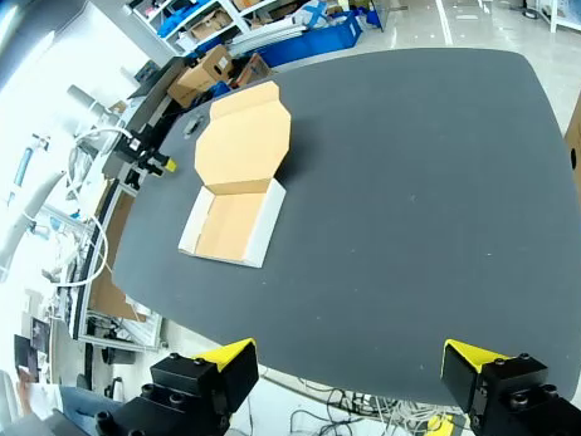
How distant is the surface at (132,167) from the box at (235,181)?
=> The distance is about 200.7cm.
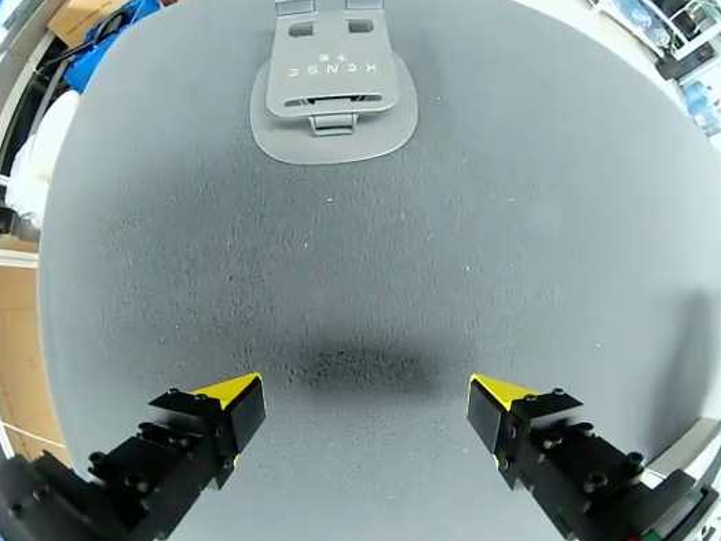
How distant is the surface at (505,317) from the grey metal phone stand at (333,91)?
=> The distance is about 12.8cm.
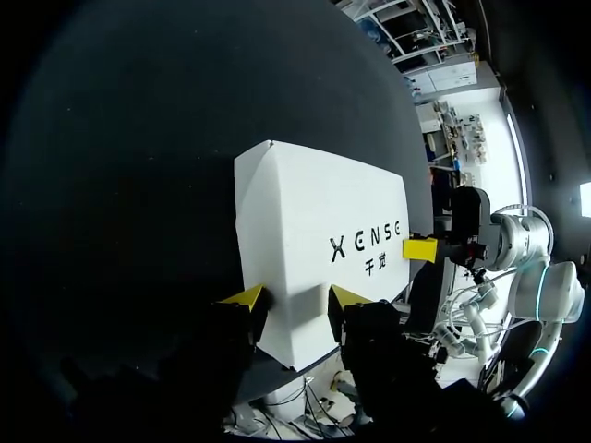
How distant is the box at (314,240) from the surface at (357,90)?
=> The distance is about 25.8cm.
